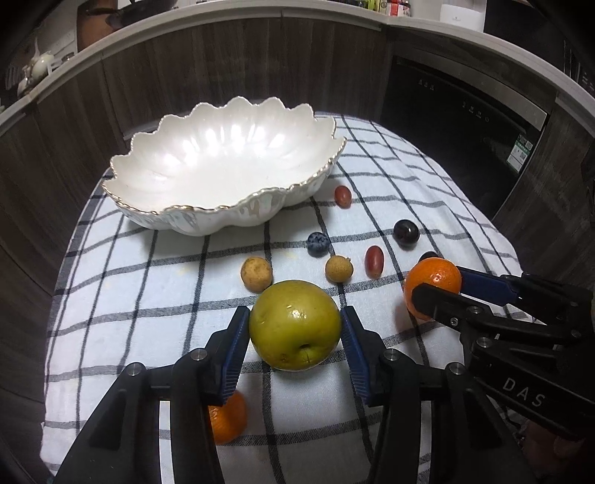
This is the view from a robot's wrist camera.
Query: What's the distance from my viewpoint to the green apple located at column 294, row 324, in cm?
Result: approximately 10.0 cm
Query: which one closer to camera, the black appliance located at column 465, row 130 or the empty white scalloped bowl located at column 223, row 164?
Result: the empty white scalloped bowl
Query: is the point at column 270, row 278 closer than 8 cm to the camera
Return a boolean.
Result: false
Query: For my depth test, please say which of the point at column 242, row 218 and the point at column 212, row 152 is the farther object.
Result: the point at column 212, row 152
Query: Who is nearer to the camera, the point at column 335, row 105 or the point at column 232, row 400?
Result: the point at column 232, row 400
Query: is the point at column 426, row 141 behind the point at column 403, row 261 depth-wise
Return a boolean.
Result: true
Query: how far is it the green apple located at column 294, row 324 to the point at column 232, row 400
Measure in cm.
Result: approximately 6.4 cm
